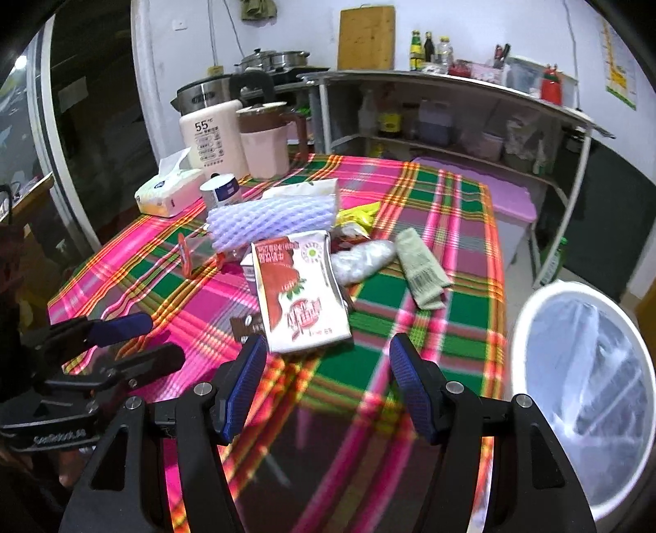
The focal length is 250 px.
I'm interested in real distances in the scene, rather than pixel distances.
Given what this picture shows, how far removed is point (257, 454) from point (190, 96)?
0.509m

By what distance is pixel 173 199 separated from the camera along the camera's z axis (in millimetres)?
349

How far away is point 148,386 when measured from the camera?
14.9 centimetres

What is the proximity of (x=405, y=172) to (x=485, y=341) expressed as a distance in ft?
1.058

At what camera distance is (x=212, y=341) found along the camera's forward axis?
0.596 ft

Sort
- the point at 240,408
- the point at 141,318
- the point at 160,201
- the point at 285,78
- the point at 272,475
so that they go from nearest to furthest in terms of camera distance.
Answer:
the point at 240,408 → the point at 272,475 → the point at 141,318 → the point at 160,201 → the point at 285,78

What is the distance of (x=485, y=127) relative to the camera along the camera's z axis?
2.848 ft

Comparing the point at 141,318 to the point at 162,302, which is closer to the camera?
the point at 141,318

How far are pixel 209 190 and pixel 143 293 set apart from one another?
0.145 metres

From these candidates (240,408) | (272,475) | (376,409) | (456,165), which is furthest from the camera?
(456,165)

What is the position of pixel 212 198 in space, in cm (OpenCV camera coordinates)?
(-13.9, -9.6, 28.0)

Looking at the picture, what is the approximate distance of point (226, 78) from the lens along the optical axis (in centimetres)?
32.9

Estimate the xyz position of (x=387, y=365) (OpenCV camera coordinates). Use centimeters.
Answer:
(4.1, 6.0, 15.8)

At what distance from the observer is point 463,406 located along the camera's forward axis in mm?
64

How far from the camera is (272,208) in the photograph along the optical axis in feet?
0.653

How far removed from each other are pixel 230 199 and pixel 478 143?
41.15 inches

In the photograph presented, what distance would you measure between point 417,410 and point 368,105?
125.0cm

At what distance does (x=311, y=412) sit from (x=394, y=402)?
0.051 meters

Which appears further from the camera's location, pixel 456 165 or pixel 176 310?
pixel 456 165

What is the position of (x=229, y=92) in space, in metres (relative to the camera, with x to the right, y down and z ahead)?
(-0.180, -0.344, 0.356)

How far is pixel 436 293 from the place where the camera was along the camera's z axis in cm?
17.6

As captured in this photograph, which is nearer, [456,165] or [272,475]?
[272,475]

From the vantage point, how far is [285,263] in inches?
6.18
